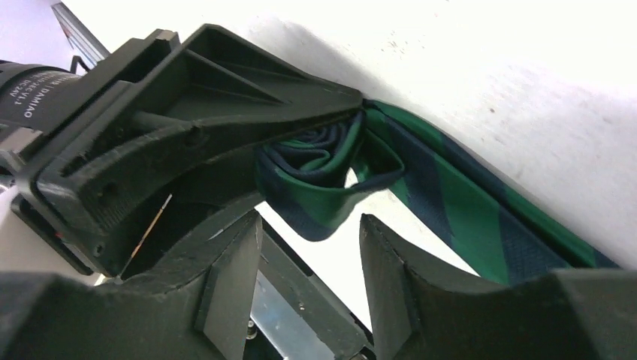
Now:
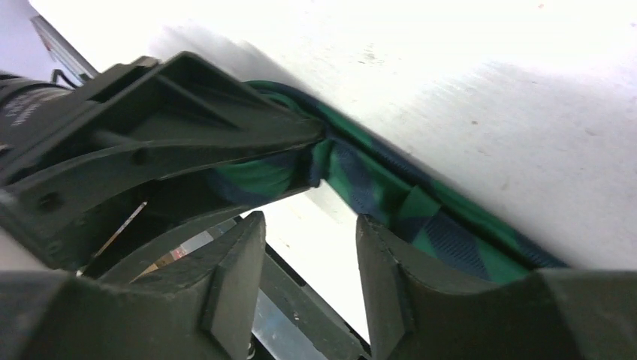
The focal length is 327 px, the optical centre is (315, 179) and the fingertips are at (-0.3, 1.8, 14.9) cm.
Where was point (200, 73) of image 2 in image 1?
[226, 47]
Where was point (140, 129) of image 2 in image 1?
[175, 109]
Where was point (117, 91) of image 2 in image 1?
[148, 68]
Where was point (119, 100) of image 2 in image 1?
[154, 78]
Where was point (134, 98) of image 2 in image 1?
[165, 75]
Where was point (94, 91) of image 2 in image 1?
[114, 71]
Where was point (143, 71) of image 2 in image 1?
[168, 46]
